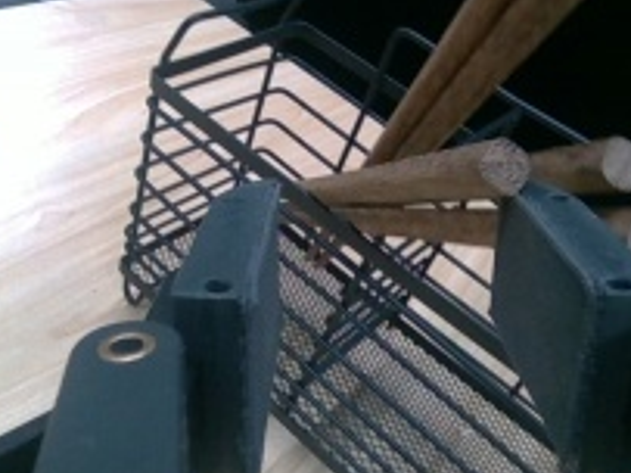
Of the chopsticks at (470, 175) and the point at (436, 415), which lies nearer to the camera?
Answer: the chopsticks at (470, 175)
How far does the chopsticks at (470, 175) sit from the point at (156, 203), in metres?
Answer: roughly 0.283 m
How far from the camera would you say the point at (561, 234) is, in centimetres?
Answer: roughly 8.0 cm
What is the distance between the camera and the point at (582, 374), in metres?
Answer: roughly 0.073 m
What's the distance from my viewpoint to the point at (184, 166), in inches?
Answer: roughly 15.1 in
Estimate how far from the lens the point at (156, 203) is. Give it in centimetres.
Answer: roughly 35.8 cm
